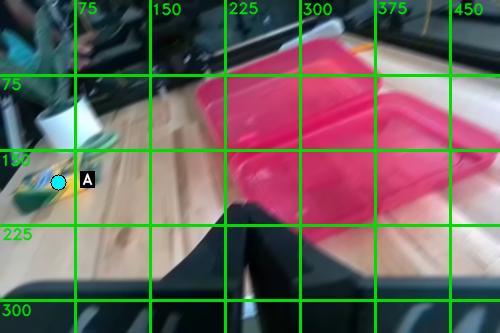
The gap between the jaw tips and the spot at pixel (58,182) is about 39.4 cm.
